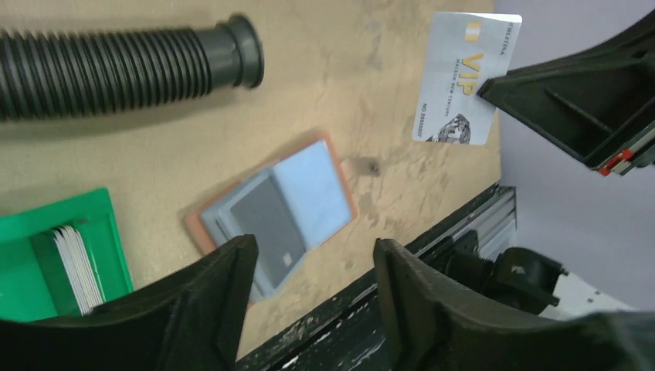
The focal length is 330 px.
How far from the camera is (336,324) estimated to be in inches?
15.05

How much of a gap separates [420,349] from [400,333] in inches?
0.83

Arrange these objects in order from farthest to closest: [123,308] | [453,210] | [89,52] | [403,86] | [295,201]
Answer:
[453,210], [403,86], [295,201], [89,52], [123,308]

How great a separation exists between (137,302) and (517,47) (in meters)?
0.735

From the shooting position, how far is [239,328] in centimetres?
12.0

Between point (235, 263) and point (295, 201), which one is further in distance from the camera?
point (295, 201)

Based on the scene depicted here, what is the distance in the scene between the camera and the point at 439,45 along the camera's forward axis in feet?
0.683

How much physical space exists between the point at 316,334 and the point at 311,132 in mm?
219

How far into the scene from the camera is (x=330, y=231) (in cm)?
34.3

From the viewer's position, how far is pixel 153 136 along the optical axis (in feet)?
0.783

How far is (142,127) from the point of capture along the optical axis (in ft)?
0.767

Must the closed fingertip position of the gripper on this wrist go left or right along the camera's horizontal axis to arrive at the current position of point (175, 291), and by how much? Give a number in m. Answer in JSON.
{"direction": "left", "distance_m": 0.031}

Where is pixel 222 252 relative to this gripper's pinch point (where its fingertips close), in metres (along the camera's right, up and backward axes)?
(-0.030, 0.002, 0.034)

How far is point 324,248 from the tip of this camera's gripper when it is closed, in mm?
218

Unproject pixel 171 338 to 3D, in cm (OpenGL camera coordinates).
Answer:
(-3.4, -3.1, -6.9)

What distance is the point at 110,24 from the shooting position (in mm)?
216

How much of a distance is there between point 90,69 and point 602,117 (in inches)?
11.89

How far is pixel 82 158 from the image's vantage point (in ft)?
0.694

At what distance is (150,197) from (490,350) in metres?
0.249

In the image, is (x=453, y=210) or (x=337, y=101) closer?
(x=337, y=101)

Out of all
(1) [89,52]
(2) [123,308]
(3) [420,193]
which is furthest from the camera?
(3) [420,193]

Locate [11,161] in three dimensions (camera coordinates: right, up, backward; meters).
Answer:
(-0.185, 0.016, -0.190)

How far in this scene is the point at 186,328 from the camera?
2.98 inches

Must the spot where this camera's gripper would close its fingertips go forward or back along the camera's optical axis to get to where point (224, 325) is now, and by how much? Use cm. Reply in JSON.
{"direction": "back", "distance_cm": 4.5}

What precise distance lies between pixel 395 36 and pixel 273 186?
10.28 inches

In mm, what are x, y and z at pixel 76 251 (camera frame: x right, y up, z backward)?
(-131, -32, -168)

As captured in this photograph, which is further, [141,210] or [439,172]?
[439,172]
